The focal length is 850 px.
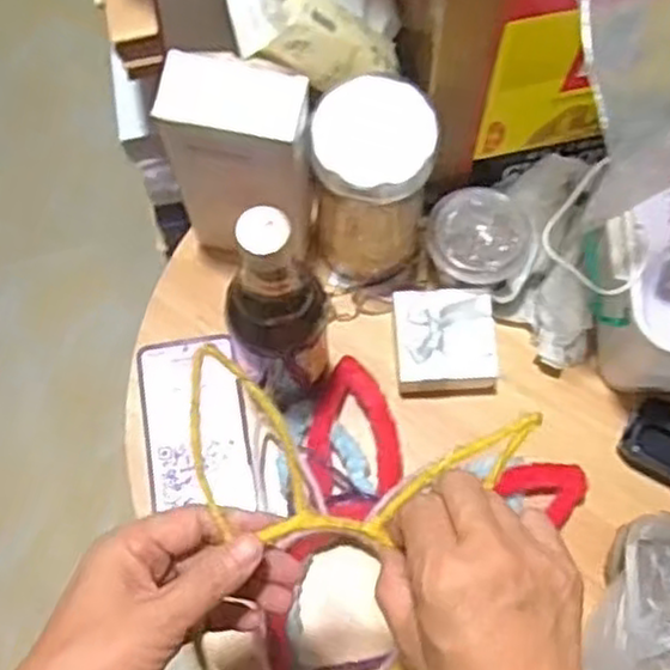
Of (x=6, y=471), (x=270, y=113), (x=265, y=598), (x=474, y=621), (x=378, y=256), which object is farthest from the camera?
(x=6, y=471)

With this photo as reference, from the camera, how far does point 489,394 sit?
2.216 feet

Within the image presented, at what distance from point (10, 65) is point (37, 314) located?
1.515ft

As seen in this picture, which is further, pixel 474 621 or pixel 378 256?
pixel 378 256

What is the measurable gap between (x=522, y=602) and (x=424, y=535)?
4.8cm

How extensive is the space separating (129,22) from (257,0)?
193mm

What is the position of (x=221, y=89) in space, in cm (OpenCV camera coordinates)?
(-7.1, -15.3, 54.9)

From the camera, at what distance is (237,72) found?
21.72 inches

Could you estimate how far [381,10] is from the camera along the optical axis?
63.0 cm

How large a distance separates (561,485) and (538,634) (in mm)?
296

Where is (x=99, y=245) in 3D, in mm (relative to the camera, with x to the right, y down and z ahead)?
(-378, -141, 1387)

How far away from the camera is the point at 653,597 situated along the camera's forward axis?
0.559 m

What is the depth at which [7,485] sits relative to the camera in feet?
4.372

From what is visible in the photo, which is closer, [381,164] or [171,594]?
[171,594]

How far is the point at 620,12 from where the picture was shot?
560 mm

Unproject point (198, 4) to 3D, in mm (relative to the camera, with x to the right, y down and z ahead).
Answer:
(-96, -230, 616)

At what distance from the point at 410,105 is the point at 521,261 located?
0.514ft

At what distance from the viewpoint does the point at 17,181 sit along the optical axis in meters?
1.451

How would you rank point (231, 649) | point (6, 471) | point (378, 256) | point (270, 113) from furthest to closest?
point (6, 471)
point (378, 256)
point (231, 649)
point (270, 113)

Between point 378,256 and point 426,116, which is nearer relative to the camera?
point 426,116

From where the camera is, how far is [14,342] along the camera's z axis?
136.9cm

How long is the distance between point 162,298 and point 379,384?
7.54 inches

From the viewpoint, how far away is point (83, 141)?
1.430m
